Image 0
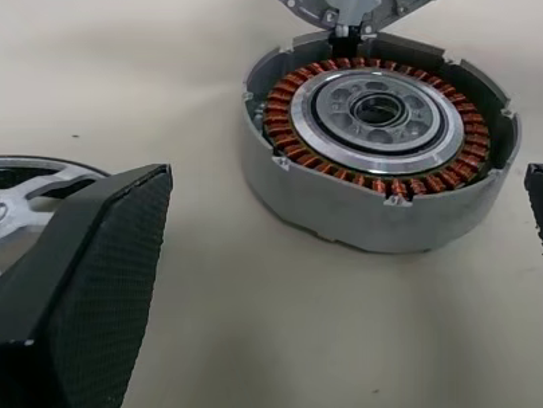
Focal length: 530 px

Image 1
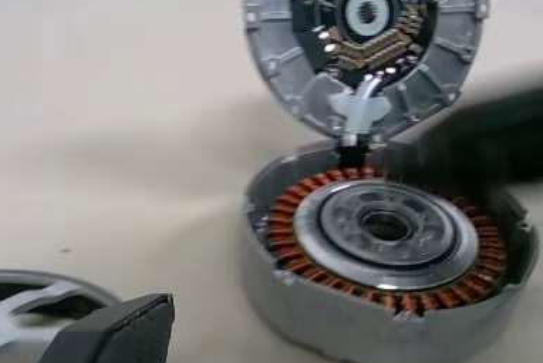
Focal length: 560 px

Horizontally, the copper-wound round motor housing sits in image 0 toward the right.
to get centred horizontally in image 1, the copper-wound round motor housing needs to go left.
